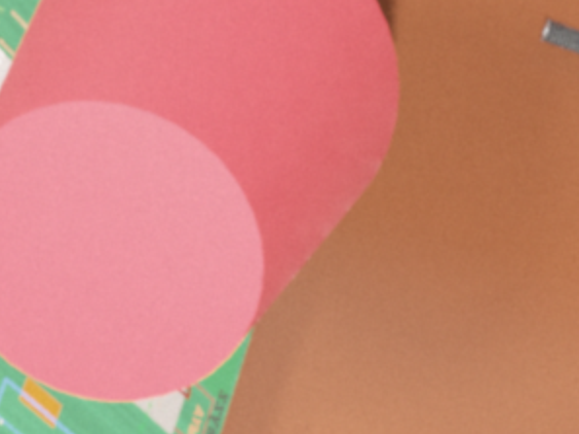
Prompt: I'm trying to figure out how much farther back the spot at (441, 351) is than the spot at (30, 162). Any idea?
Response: about 16.6 centimetres

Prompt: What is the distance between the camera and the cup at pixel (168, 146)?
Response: about 29.9 centimetres

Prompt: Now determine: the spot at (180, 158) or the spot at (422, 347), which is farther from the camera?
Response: the spot at (422, 347)

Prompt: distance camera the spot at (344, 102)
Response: about 34.4 centimetres

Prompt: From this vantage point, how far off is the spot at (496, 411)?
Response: about 46.4 centimetres

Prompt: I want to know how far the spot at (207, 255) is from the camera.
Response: about 30.4 centimetres

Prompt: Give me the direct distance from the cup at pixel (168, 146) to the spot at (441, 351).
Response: about 18.2 centimetres

